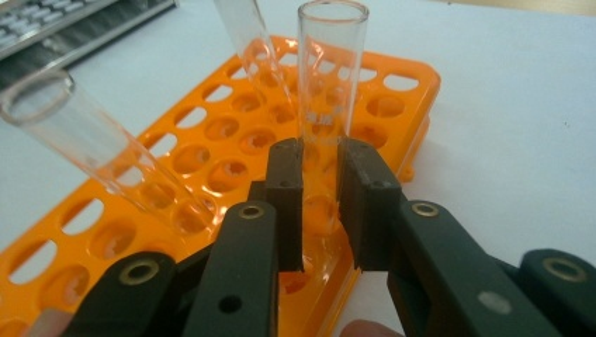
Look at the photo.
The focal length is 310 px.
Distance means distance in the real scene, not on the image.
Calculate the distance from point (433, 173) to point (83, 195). ~0.18 metres
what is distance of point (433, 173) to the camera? ~0.18 metres
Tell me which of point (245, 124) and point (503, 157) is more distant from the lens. Point (503, 157)
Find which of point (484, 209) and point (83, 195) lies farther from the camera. Point (484, 209)
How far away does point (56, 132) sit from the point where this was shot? ~0.07 metres
